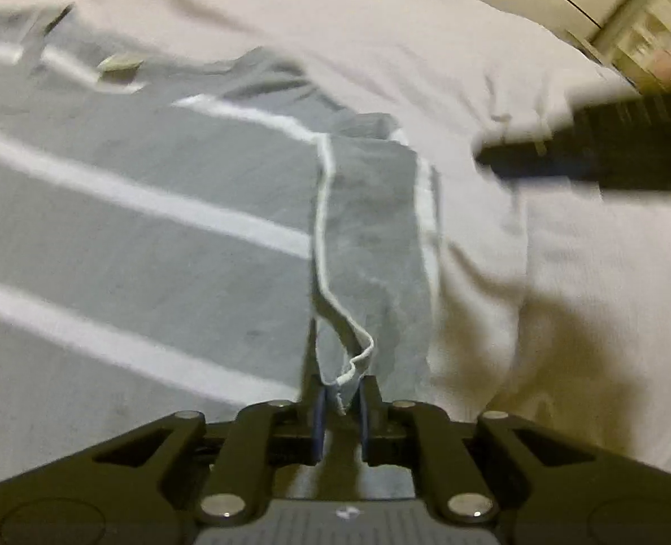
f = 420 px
**whats closer to the camera the spot at pixel (508, 167) or the spot at pixel (55, 167)**
spot at pixel (55, 167)

**Which is the more faraway one, the spot at pixel (211, 91) or the spot at pixel (511, 458)?**
spot at pixel (211, 91)

**Need depth of the spot at pixel (292, 220) from the camera. (Unit: m)**
0.193

**For the spot at pixel (129, 476) and the spot at pixel (148, 176), which is farther from the camera?**
spot at pixel (148, 176)

**If you stretched a string from the spot at pixel (511, 458) straight to the spot at pixel (148, 176), how long would it be? (Unit: m)**
0.180

